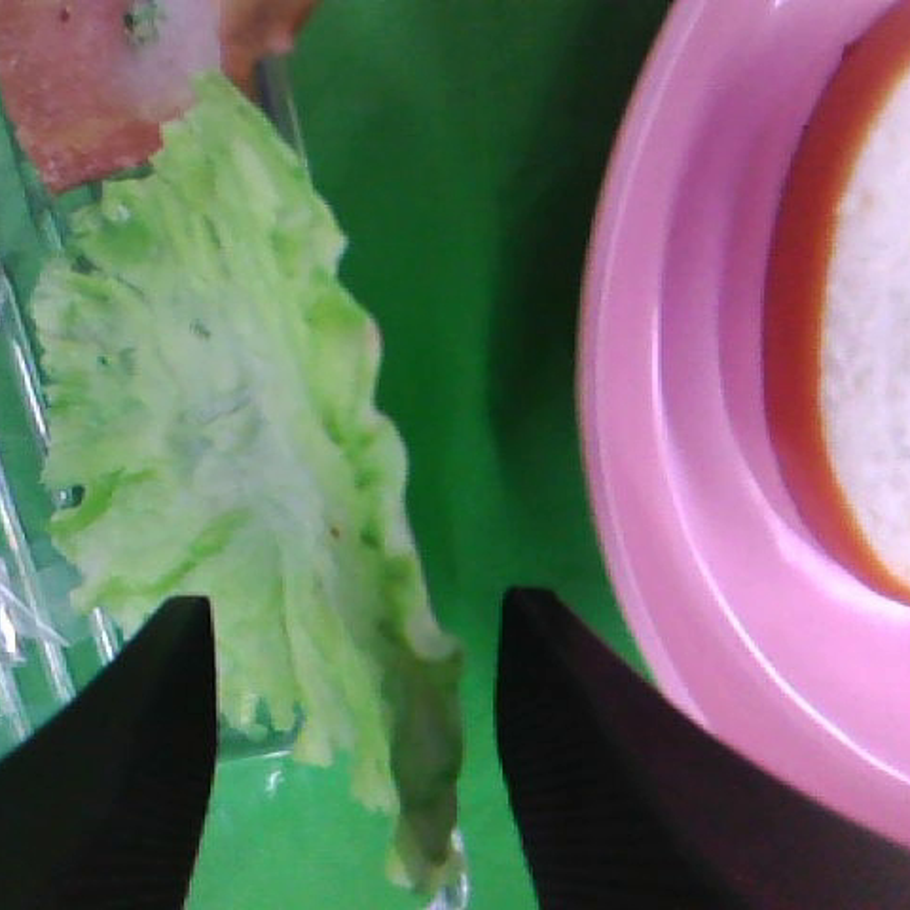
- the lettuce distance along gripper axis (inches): 2
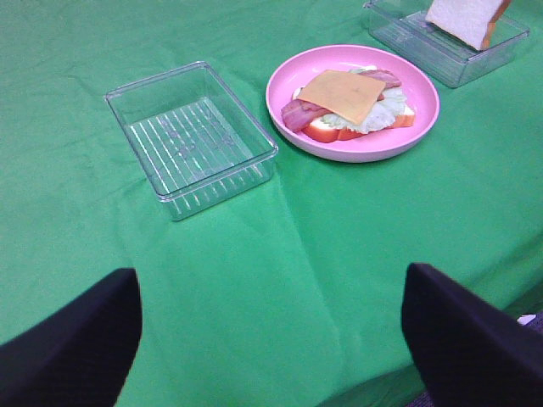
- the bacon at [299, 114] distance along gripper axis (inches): 16
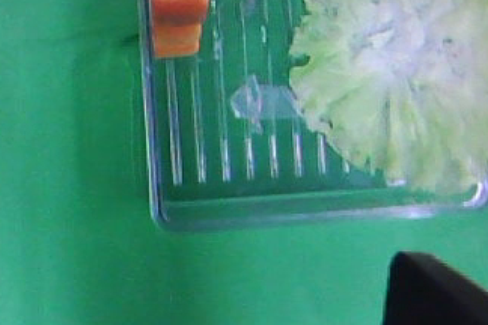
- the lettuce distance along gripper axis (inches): 8
